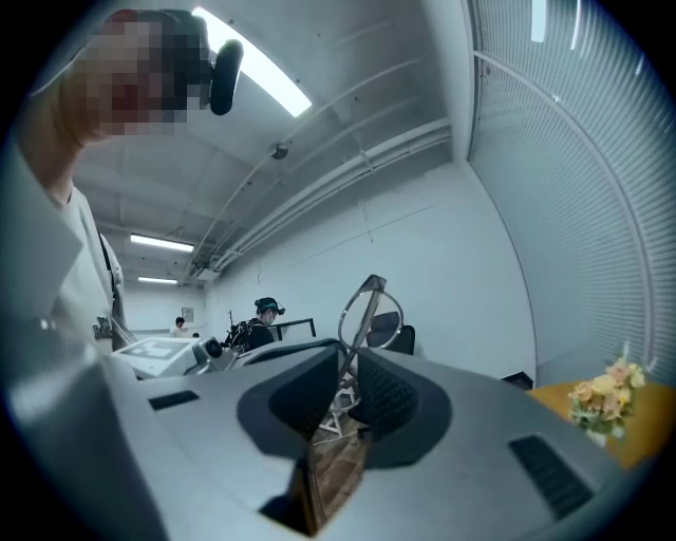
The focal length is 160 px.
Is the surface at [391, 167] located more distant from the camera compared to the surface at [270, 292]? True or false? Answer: False
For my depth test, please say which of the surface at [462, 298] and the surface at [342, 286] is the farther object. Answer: The surface at [342, 286]
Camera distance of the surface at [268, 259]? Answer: 3.03 meters
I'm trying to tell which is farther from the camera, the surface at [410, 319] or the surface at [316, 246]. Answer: The surface at [316, 246]
